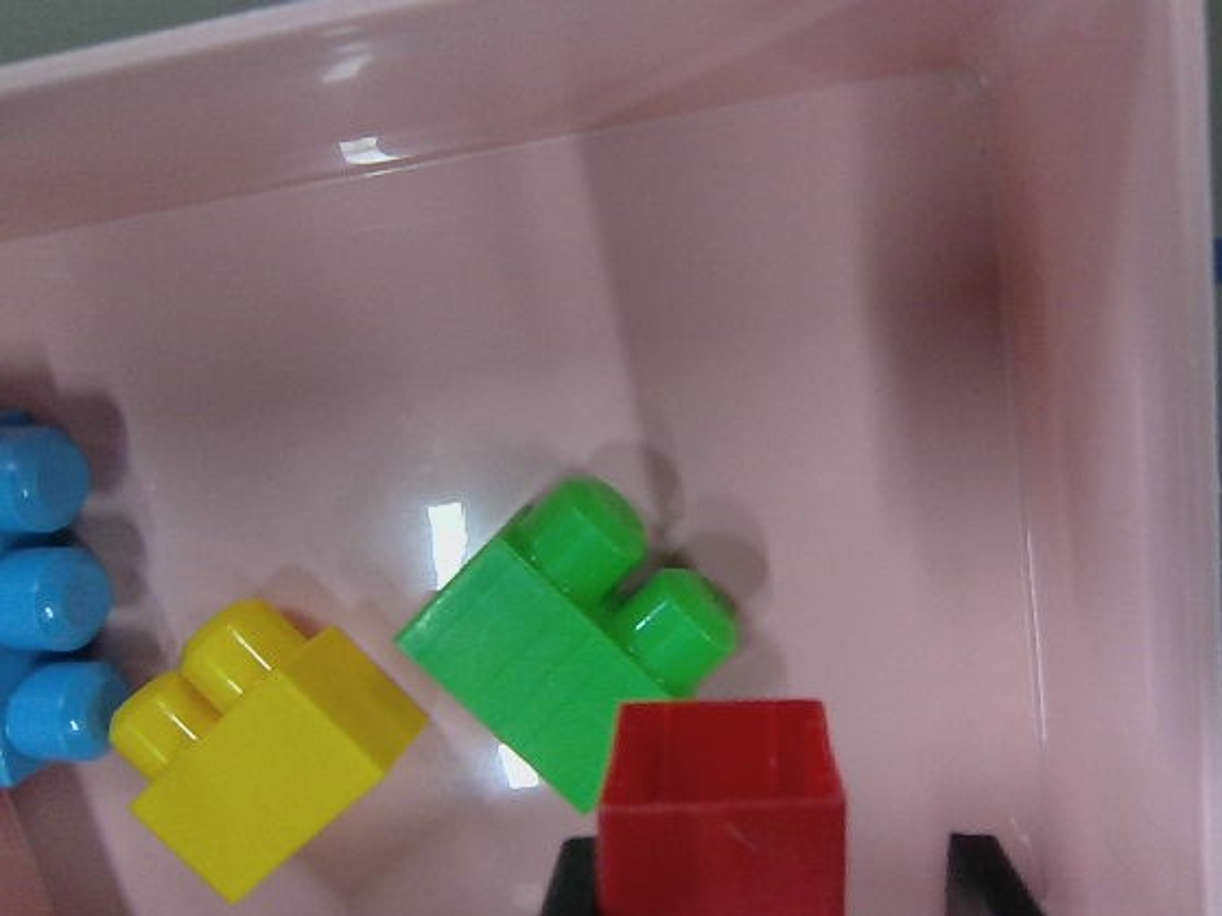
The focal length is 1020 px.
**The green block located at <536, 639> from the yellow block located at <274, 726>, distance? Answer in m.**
0.073 m

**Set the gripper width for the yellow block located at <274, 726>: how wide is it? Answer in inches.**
2.7 in

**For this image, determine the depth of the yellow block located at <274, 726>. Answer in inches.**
9.9 in

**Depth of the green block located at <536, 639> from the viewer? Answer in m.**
0.237 m

